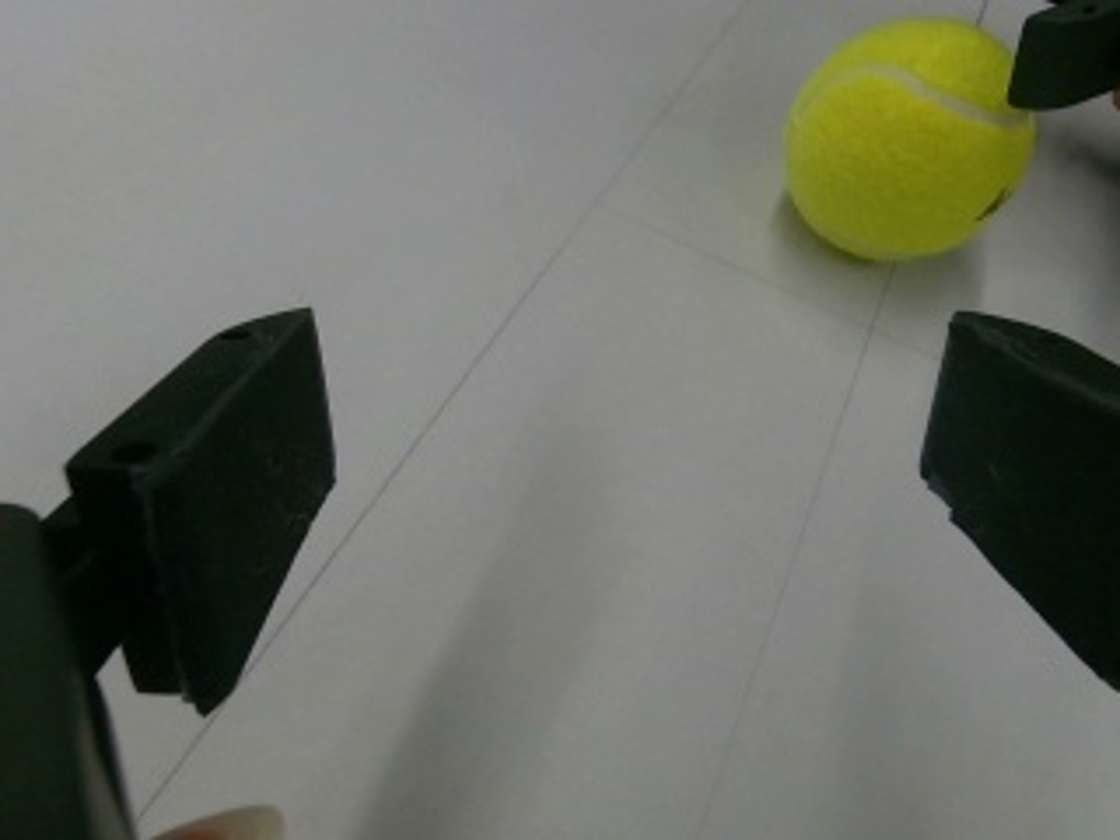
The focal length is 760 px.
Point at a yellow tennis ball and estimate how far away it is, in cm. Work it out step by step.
Position in the image: (908, 134)
Edge pixels: (829, 59), (985, 215)
Size in pixels = √((985 − 829)² + (215 − 59)²) = 221 px
True size ≈ 6.0 cm
Depth = focal length × true size / size in pixels = 760 × 6.0 / 221 = 20.6 cm
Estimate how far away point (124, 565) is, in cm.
6.0
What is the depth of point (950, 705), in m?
0.17
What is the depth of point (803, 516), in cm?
18.6
